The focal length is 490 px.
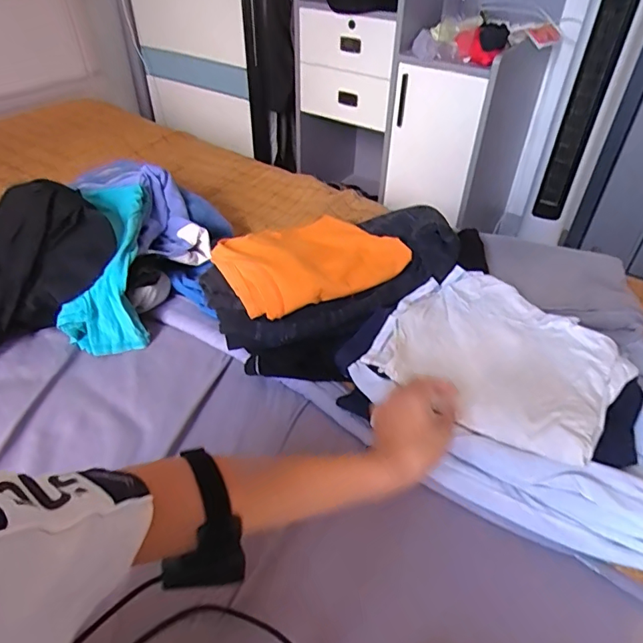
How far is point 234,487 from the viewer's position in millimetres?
411

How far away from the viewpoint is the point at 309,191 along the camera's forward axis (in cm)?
115.7

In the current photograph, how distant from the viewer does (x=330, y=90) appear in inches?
66.56

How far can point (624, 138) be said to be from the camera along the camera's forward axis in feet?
5.308

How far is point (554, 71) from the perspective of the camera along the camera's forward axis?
1653 millimetres

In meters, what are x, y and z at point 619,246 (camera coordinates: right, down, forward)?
(1.081, -0.274, 1.783)

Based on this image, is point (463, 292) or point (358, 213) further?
point (358, 213)

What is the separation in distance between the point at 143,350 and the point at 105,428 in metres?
0.145

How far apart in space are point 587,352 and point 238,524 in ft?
1.641

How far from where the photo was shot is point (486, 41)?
1.309 m

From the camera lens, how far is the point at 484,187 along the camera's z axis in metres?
1.776

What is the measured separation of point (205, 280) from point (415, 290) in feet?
1.094

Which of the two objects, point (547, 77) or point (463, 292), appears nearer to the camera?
point (463, 292)

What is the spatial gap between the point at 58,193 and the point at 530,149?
1604 millimetres

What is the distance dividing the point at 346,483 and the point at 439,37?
132.0 cm

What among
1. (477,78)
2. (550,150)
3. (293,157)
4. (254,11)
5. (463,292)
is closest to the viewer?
(463,292)

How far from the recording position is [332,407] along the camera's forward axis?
677mm

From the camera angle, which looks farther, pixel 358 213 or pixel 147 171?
pixel 358 213

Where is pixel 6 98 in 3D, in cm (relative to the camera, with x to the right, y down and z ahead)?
(-105.1, -74.4, 165.1)

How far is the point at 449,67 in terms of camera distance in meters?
1.354

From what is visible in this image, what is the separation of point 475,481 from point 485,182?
4.703 ft

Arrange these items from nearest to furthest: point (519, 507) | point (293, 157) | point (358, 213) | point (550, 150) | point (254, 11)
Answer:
point (519, 507) < point (358, 213) < point (550, 150) < point (254, 11) < point (293, 157)

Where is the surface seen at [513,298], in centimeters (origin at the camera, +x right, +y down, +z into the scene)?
(28.9, -3.4, 73.8)
